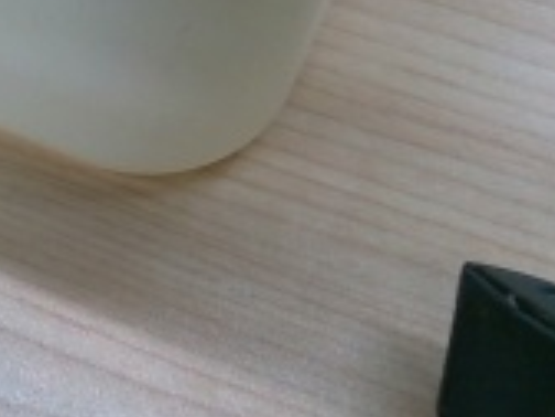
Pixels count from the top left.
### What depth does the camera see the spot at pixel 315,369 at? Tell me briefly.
The spot at pixel 315,369 sits 0.107 m from the camera.

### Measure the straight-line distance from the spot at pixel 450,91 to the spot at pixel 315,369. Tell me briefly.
The distance from the spot at pixel 450,91 to the spot at pixel 315,369 is 0.063 m.

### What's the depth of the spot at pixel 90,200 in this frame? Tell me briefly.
The spot at pixel 90,200 is at a depth of 0.115 m.

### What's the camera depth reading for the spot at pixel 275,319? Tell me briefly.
The spot at pixel 275,319 is at a depth of 0.110 m.

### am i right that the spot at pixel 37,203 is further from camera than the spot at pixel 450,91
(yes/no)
no

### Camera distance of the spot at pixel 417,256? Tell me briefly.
The depth of the spot at pixel 417,256 is 0.122 m.

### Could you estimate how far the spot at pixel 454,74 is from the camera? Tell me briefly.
The spot at pixel 454,74 appears at a camera distance of 0.146 m.

